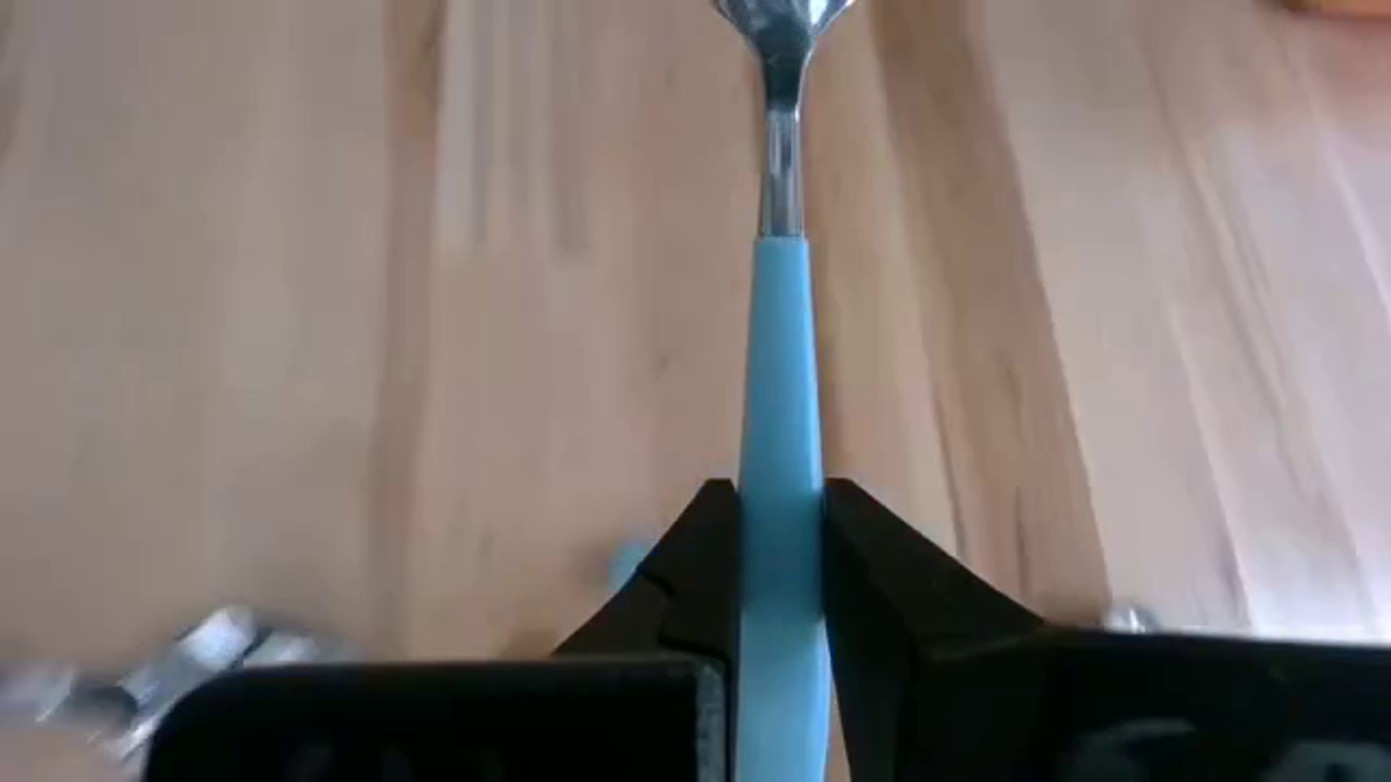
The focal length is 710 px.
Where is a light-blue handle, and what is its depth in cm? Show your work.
Pixel: (785, 663)
Edge pixels: (744, 509), (820, 509)
Size in pixels = 820 - 744 = 76 px
Real size: about 1.0 cm
Distance from the camera = focal length * real size / size in pixels = 710 * 1.0 / 76 = 9.3 cm
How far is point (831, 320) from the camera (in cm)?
19.2
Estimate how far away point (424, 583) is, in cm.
15.2
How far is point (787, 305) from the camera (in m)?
0.099
